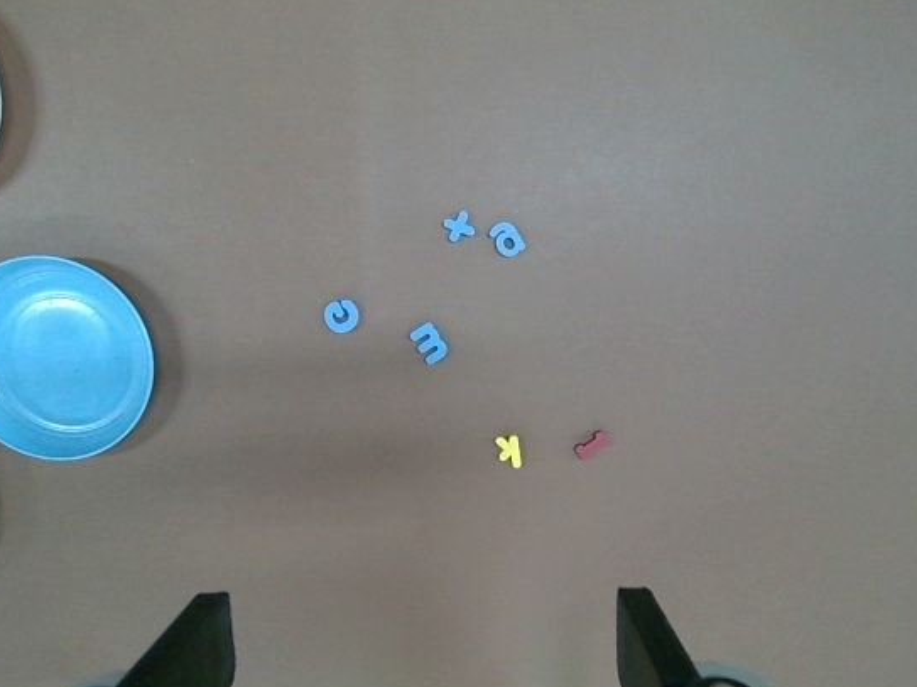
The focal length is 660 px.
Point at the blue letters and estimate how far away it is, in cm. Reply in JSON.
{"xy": [429, 343], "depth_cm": 63.3}
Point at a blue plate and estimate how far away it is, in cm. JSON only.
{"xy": [51, 357], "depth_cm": 63.5}
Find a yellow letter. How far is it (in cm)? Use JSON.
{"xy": [507, 451], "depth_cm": 65.0}
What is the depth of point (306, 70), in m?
0.594
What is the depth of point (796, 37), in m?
0.583
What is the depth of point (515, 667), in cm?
69.9
